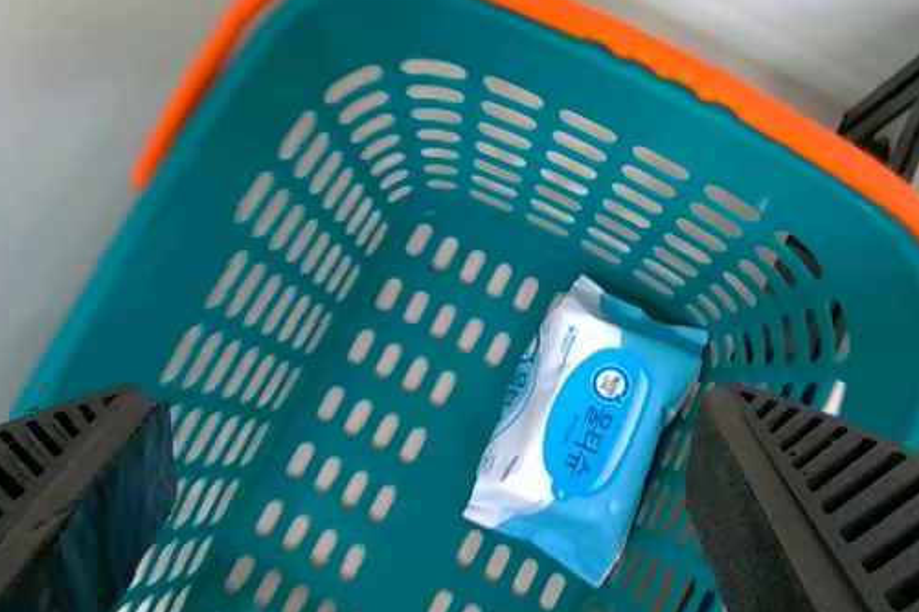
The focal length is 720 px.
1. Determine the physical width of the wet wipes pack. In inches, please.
Around 3.3in.
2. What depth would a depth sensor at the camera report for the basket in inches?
Around 10.2in.
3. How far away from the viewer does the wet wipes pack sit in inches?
Around 14.4in.
